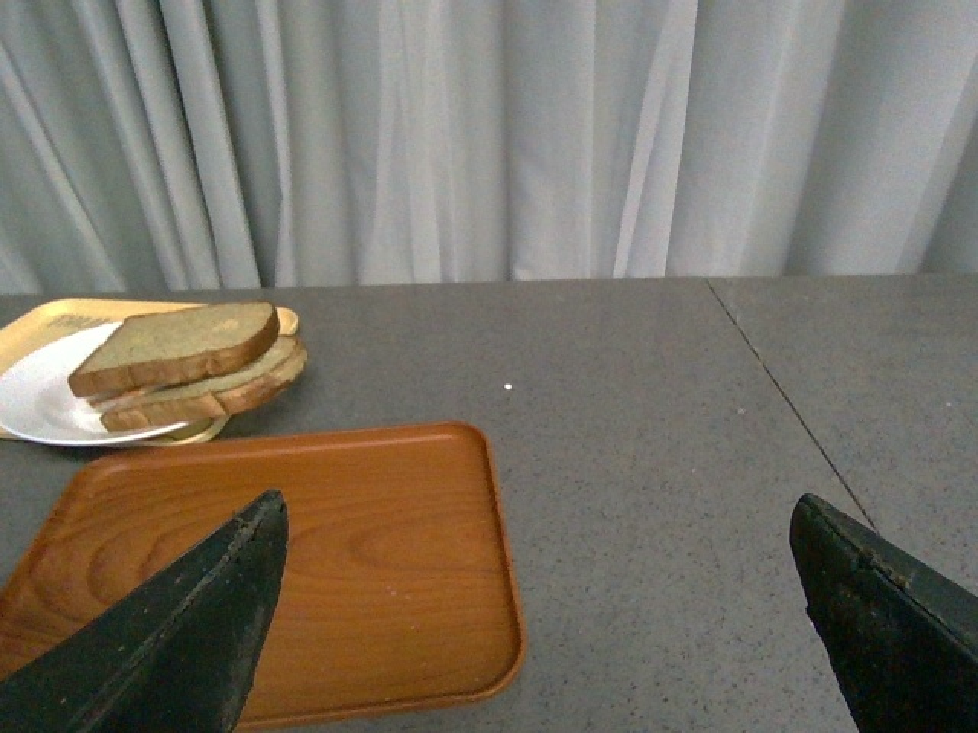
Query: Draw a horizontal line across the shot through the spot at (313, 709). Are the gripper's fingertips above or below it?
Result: above
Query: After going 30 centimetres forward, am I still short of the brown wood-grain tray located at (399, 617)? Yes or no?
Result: no
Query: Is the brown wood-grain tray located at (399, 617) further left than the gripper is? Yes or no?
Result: yes
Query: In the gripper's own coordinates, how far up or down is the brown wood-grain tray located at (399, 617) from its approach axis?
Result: down by 22.5 centimetres
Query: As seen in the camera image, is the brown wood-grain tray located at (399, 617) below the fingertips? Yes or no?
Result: yes
